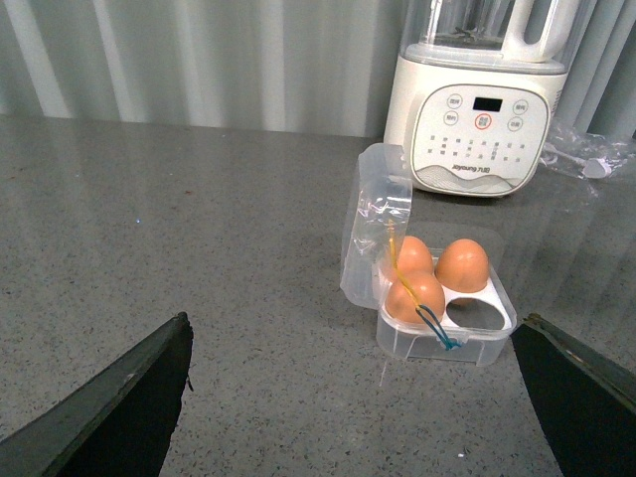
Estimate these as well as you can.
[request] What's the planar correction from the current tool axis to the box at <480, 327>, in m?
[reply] right: 0.112, down: 0.130
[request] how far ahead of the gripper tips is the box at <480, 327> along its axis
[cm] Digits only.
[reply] 14.5
